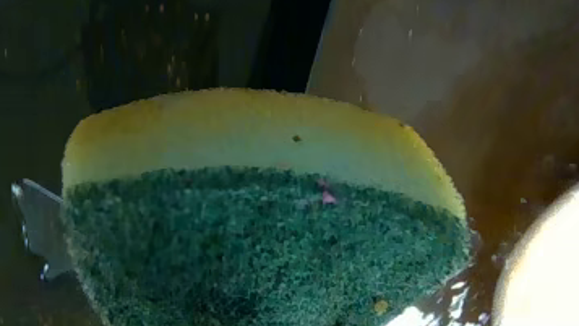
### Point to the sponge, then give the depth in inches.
253,235, 2.9 in

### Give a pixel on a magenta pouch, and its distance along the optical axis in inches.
not found

